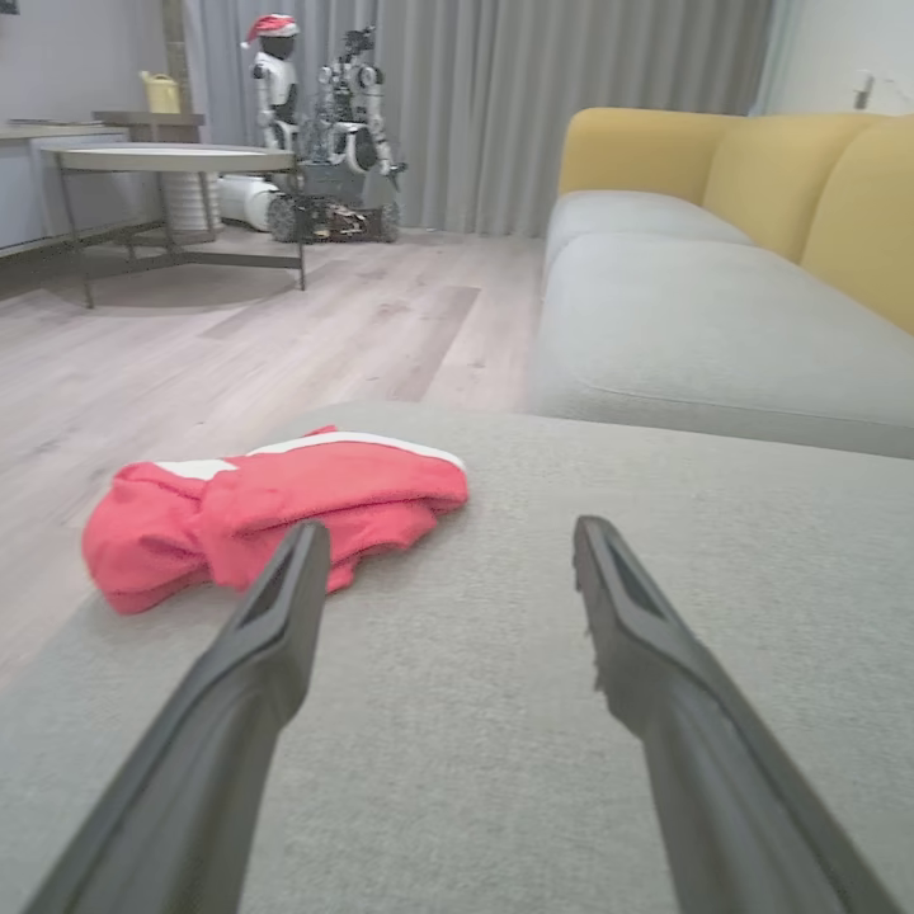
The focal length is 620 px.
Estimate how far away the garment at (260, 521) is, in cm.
33.6
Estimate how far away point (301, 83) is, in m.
3.44
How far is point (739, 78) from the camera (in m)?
3.20
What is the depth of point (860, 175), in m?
1.29
